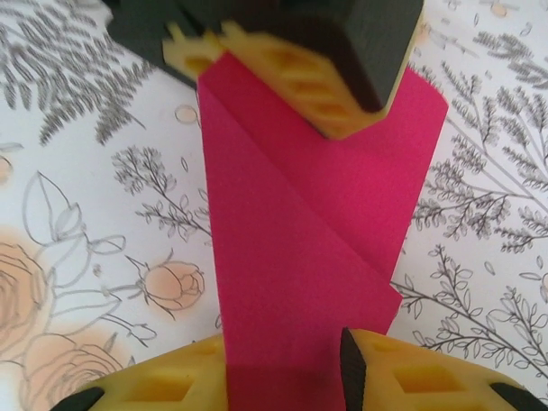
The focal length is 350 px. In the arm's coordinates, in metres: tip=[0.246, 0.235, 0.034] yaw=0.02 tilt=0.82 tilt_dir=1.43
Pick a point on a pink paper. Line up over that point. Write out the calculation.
Pink paper: pixel (288, 268)
Spot straight below the gripper: (292, 346)
Gap right in the picture ≈ -0.002 m
Gap up in the picture ≈ 0.021 m
Picture right, in the arm's axes = (cos(yaw), sin(yaw)) = (cos(0.02), sin(0.02)) = (1.000, 0.020)
Picture up, in the arm's axes = (-sin(yaw), cos(yaw)) = (-0.020, 1.000)
Move = gap right · picture right + gap up · picture up = -0.002 · (1.000, 0.020) + 0.021 · (-0.020, 1.000) = (-0.002, 0.021) m
Target = tip + move = (0.246, 0.235) + (-0.002, 0.021) = (0.244, 0.256) m
Length of the move = √((-0.002)² + 0.021²) = 0.021 m
Lined up already (within 0.02 m)? 0.021 ≥ 0.02, so no
